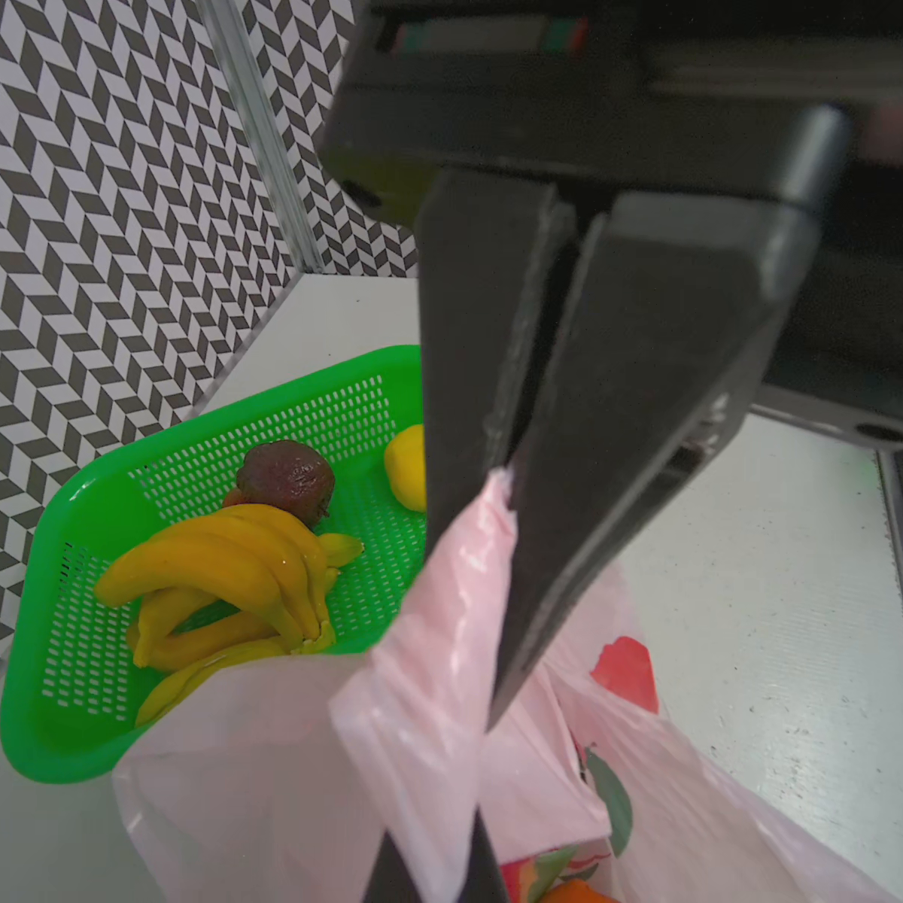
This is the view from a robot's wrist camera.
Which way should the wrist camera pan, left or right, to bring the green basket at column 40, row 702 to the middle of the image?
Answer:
left
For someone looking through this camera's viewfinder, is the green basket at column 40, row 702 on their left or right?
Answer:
left
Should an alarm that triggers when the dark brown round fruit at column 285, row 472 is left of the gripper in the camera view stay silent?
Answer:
no
